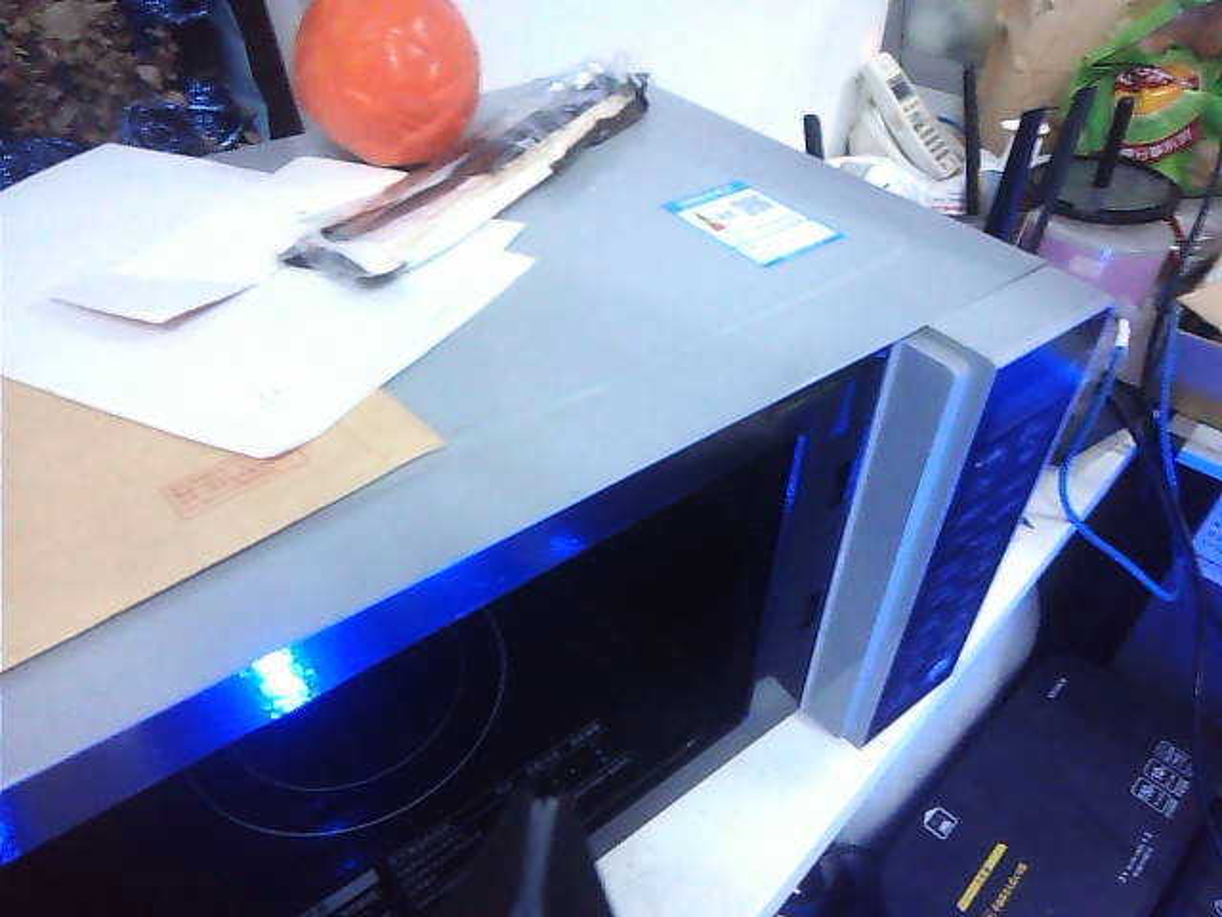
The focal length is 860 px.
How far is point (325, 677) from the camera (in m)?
0.20
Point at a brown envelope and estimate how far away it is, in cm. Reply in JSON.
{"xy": [121, 507], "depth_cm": 22.1}
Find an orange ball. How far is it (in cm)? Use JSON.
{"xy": [384, 67], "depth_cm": 33.4}
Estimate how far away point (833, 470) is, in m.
0.32
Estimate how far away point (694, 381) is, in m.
0.27
